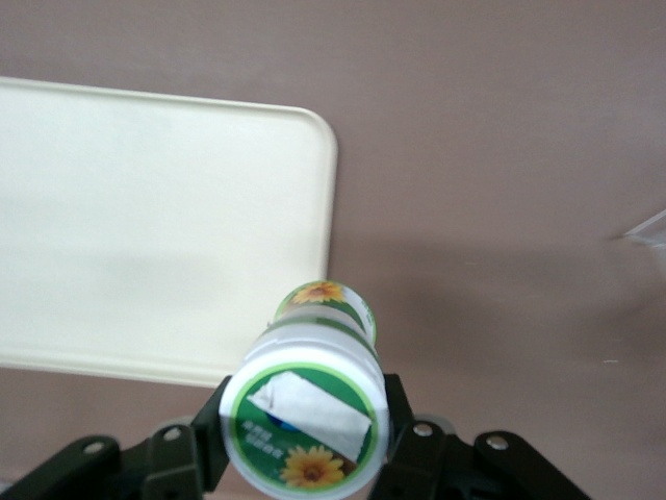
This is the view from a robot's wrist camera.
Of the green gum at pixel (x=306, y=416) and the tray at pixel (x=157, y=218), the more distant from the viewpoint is the tray.
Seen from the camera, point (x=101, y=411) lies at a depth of 41.0 cm.
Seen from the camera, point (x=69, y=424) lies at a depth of 41.4 cm.
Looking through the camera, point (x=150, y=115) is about 34.3 cm away.
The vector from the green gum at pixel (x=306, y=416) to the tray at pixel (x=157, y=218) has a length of 30.0 cm.
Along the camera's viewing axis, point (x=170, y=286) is 37.8 cm out.
